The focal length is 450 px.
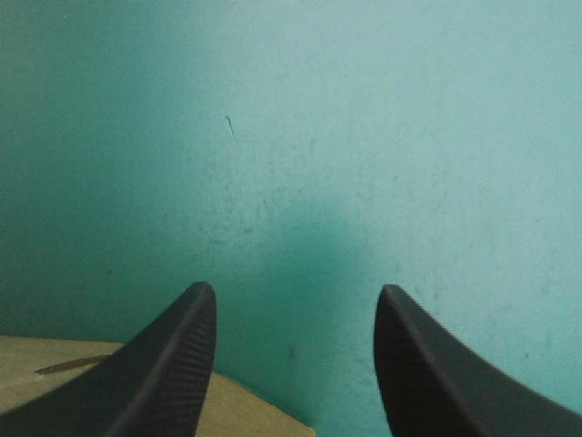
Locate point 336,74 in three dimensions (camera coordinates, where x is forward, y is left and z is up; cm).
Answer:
(26.9, -2.8, 7.4)

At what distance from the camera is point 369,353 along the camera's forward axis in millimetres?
262

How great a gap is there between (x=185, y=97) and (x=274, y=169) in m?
0.069

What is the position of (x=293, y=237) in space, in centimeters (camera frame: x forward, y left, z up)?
(26.7, -0.2, -2.4)

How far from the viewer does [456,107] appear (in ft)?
0.870

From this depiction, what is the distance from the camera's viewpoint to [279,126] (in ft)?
0.885

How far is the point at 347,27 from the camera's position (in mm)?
271

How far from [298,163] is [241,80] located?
0.061 meters

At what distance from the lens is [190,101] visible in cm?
27.3

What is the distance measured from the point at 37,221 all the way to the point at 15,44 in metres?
0.110

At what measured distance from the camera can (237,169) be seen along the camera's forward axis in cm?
27.0

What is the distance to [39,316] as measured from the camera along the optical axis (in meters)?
0.271

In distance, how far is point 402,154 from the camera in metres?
0.266

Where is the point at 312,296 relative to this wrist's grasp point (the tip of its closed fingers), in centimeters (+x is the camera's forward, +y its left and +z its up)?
(14.2, -1.2, -2.6)

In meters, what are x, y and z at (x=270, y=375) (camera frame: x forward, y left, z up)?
(0.263, 0.011, -0.104)

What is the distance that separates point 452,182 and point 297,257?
0.100 metres

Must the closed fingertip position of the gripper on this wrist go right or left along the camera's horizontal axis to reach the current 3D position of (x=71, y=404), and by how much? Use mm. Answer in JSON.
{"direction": "left", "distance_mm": 33}

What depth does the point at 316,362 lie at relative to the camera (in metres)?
0.263

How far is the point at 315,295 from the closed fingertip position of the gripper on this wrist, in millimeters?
145

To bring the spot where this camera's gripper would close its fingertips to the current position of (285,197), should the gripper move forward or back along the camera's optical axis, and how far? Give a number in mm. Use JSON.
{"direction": "forward", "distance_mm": 146}

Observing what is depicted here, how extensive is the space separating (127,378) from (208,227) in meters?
0.196

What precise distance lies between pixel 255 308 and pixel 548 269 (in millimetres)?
169
